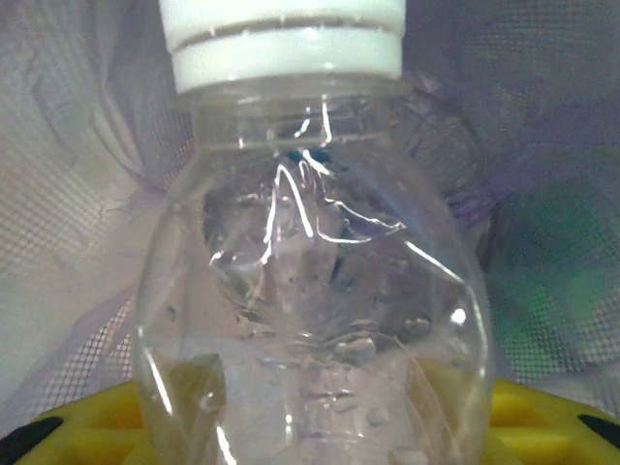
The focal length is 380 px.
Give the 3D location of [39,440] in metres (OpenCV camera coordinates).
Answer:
(-0.042, 0.031, 0.057)

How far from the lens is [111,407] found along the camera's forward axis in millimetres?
69

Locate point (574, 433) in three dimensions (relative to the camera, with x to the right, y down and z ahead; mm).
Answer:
(40, 30, 58)

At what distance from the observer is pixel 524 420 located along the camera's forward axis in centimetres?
7.0

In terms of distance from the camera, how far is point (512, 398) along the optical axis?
0.228 ft

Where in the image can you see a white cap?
(289,52)

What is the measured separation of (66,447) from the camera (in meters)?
0.057

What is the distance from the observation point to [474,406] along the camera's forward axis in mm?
67

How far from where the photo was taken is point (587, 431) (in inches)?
2.28

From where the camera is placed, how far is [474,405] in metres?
0.068

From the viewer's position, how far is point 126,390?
0.076m
